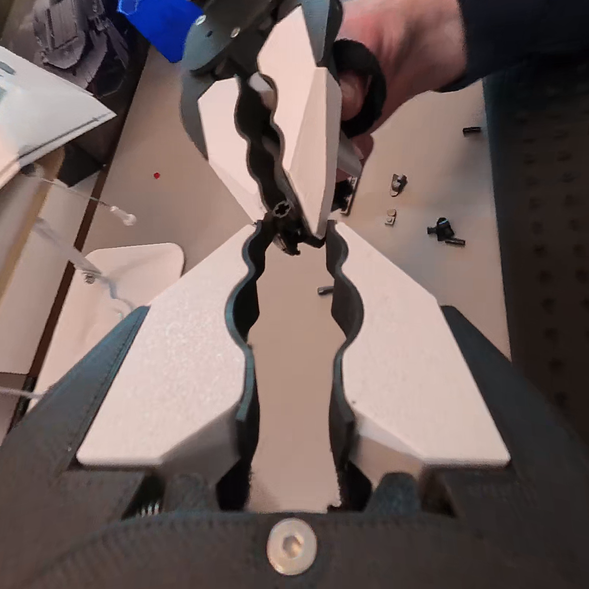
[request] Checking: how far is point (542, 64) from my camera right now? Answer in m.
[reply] 0.342 m from the camera.
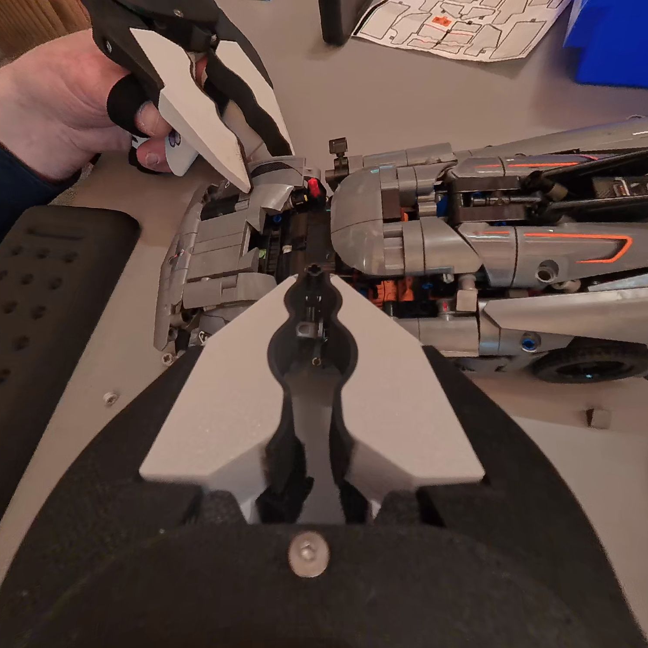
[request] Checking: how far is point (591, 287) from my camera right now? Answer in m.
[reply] 0.137 m from the camera.
